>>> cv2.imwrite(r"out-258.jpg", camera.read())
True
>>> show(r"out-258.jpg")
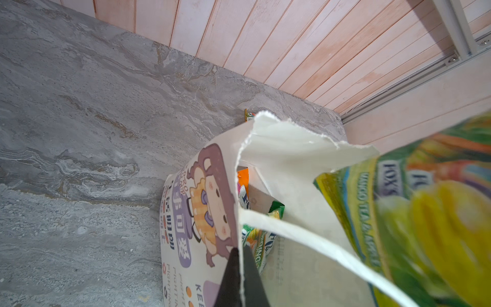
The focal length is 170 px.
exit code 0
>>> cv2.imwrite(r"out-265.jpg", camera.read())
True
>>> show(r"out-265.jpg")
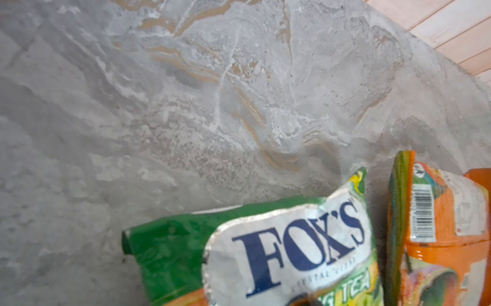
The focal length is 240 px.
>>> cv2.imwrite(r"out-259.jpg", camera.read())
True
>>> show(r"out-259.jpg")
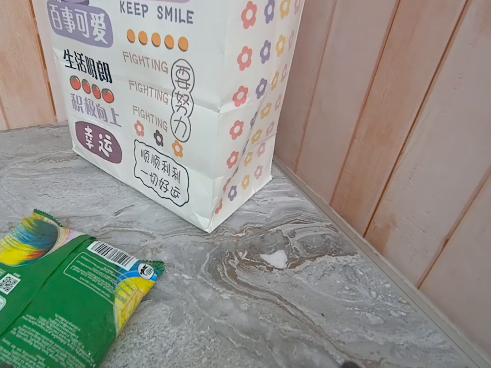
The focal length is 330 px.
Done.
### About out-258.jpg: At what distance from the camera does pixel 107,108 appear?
approx. 30.2 cm

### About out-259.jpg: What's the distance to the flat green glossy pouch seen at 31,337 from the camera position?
approx. 16.9 cm

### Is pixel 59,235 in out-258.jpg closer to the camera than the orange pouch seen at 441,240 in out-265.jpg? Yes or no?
no

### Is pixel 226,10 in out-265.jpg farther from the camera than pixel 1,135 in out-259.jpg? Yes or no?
no

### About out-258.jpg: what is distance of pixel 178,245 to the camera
approx. 15.3 cm

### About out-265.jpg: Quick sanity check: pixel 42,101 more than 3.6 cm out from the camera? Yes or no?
yes

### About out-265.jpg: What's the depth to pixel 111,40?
approx. 10.0 cm

